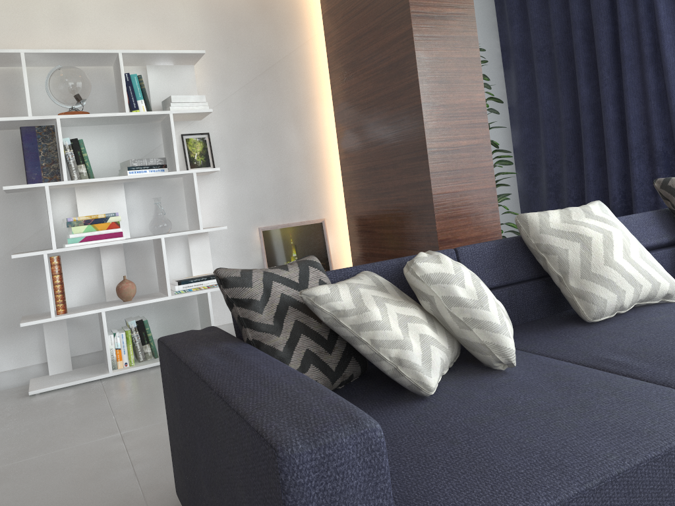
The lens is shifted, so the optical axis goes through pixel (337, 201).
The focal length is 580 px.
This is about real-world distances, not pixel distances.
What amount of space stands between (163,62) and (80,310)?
1.56 metres

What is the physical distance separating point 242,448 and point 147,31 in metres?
3.26

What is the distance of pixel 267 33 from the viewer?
13.3ft

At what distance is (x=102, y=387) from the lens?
3.05 metres

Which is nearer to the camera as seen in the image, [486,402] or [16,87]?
[486,402]

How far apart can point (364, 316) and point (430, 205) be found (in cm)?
180

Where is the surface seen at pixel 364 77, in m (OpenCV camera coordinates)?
(0.17, -0.78, 3.68)

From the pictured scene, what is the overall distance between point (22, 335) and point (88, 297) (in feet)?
1.30

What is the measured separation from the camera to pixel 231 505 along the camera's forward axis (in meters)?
1.09

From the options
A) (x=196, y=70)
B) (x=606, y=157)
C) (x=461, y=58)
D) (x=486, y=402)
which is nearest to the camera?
(x=486, y=402)

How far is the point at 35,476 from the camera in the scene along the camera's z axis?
6.64 ft

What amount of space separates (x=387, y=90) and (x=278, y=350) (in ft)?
7.60

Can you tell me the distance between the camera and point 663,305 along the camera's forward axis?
2.03 meters

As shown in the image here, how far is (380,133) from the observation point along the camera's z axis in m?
3.59

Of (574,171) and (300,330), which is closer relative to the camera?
(300,330)

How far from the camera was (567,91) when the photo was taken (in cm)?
429

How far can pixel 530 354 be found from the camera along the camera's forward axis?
1.74 m

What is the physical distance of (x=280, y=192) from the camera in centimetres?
403

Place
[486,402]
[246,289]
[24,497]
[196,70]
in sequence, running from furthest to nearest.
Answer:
[196,70] > [24,497] > [246,289] > [486,402]

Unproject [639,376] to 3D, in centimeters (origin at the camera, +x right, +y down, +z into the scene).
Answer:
(76, 44, 146)

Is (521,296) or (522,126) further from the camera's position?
(522,126)

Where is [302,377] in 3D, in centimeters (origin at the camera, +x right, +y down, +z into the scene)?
(-7, 34, 111)

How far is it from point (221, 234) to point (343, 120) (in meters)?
1.13
